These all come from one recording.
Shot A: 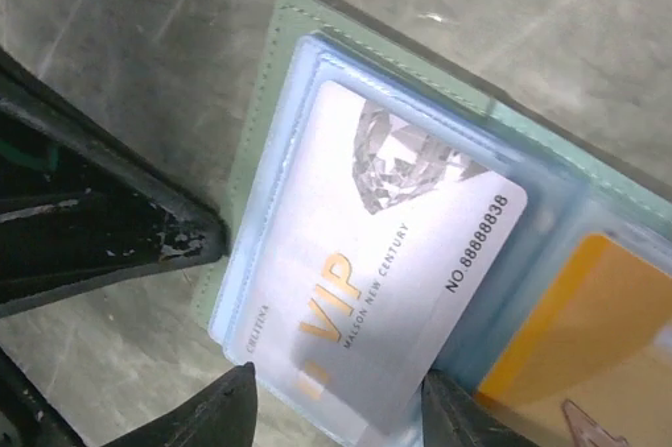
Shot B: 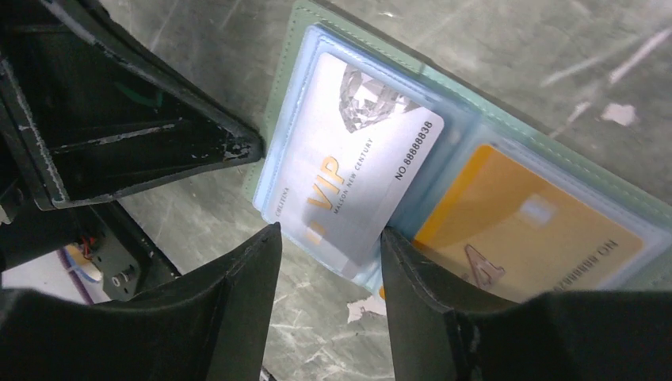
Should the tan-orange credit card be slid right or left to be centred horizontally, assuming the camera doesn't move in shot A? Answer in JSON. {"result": "left"}
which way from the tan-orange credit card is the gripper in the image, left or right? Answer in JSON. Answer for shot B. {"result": "left"}
